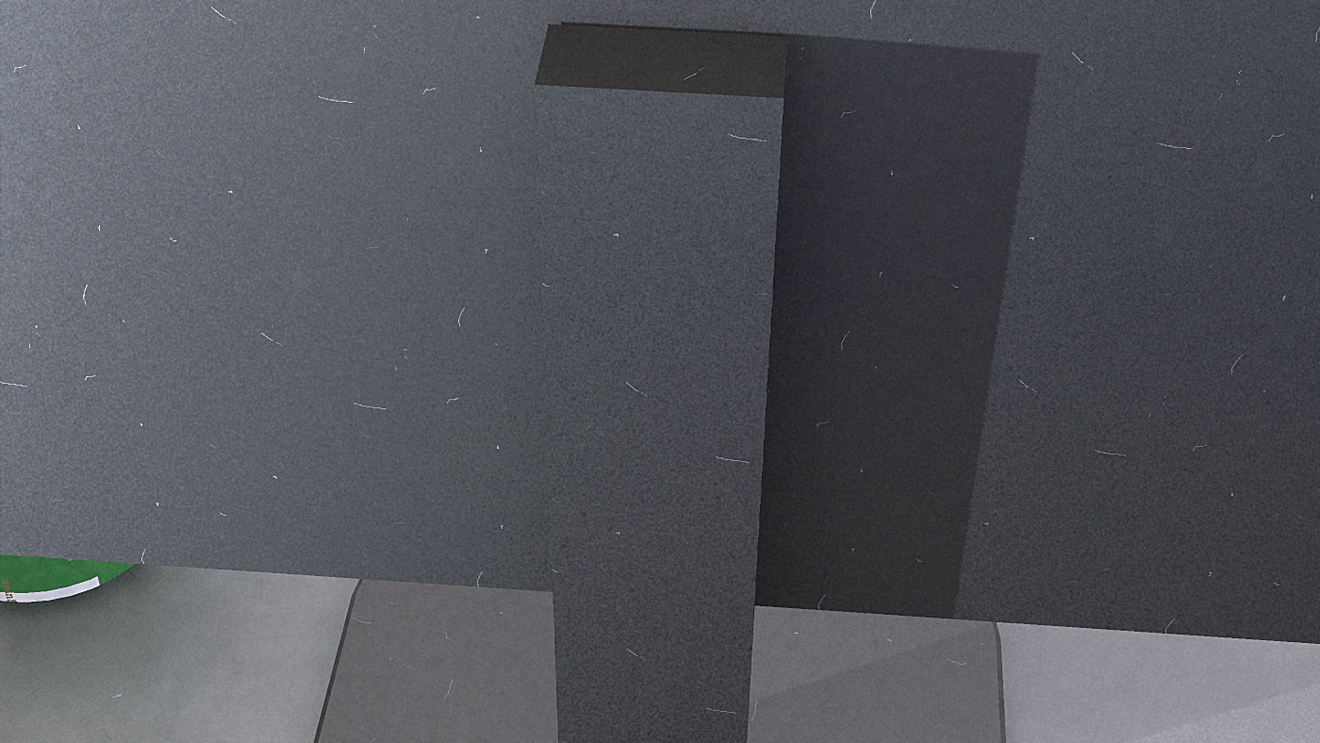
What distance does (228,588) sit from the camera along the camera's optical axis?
2.385 feet

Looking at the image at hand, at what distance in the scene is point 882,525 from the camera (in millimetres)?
582

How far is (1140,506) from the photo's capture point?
22.39 inches

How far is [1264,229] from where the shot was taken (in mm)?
505

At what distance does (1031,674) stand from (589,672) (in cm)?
18.1

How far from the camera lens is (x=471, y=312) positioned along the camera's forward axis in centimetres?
54.3

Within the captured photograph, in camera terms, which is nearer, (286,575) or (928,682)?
(928,682)

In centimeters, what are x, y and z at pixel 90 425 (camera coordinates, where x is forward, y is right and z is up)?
(58.1, -15.8, -1.5)

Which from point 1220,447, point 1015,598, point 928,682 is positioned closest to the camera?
point 1220,447

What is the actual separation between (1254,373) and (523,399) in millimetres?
190

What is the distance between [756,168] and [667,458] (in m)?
0.094

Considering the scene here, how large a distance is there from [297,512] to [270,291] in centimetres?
8.1

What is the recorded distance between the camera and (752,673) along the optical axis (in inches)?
27.06

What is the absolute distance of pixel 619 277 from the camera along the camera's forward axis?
0.497 m

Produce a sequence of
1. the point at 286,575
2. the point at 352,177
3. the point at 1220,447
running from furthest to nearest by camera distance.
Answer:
the point at 286,575, the point at 1220,447, the point at 352,177

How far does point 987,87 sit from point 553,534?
167 millimetres

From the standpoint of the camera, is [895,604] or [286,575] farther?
[286,575]

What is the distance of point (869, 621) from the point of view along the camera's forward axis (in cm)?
70.5

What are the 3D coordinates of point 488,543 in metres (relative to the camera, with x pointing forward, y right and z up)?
(0.599, -0.049, -0.049)

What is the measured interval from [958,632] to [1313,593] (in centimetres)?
14.5

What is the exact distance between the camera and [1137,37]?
472mm

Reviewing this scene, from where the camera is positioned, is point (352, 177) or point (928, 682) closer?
point (352, 177)

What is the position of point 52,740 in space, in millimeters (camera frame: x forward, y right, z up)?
(677, -196, -119)
